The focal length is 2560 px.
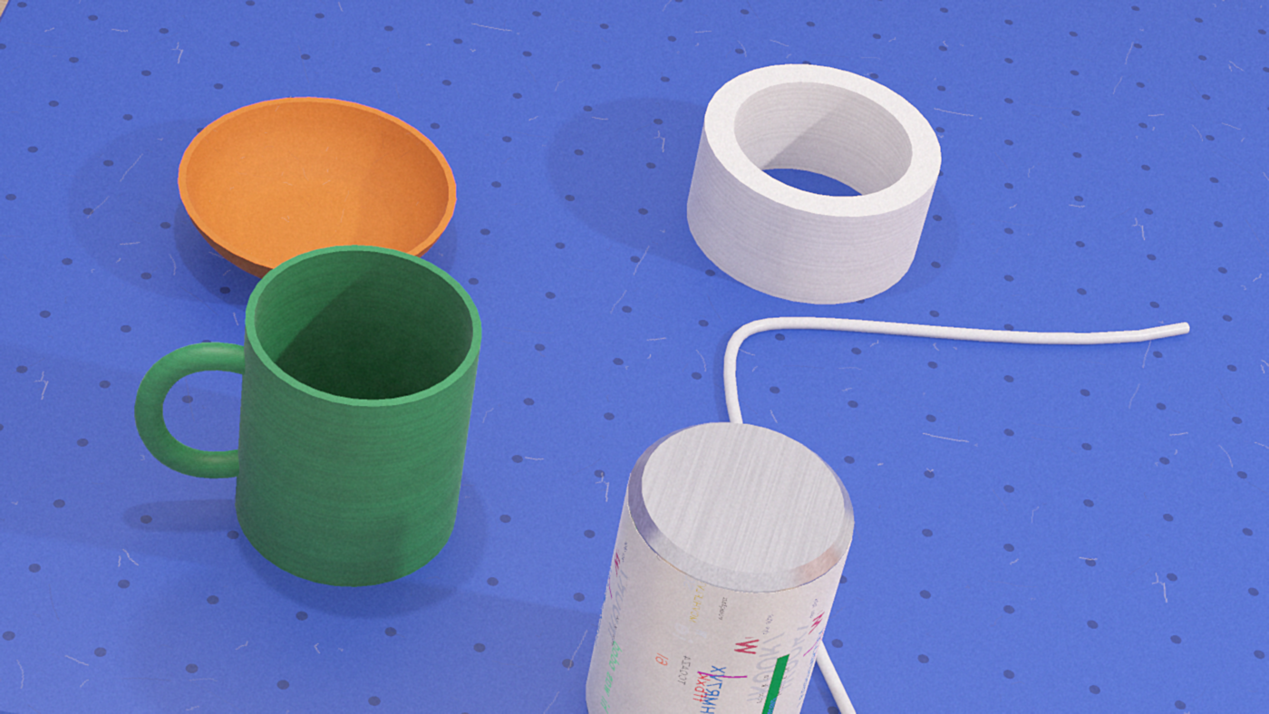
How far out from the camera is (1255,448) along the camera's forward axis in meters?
1.038

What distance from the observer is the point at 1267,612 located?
97.2 cm

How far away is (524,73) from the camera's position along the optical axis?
3.765 ft

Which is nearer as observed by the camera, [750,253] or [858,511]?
[858,511]

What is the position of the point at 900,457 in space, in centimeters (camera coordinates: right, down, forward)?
(10.4, 3.9, 100.4)

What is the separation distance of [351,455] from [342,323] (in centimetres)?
7.8

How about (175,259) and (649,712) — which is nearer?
(649,712)

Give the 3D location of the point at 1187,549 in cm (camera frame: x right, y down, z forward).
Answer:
(21.4, 7.4, 99.0)

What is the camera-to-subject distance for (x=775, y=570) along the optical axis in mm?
800

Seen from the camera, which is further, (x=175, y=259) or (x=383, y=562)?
(x=175, y=259)

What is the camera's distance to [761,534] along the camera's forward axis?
0.810 m

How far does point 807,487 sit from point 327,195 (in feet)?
1.036

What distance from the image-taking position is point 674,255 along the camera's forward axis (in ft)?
3.518

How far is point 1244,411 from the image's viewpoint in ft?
3.455

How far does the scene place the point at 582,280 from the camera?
3.453ft

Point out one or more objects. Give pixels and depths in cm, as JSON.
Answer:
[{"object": "mug", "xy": [326, 451], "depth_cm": 86.8}, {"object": "can", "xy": [720, 575], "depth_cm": 79.7}]

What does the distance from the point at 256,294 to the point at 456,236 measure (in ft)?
0.617

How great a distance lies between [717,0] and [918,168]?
0.192 meters
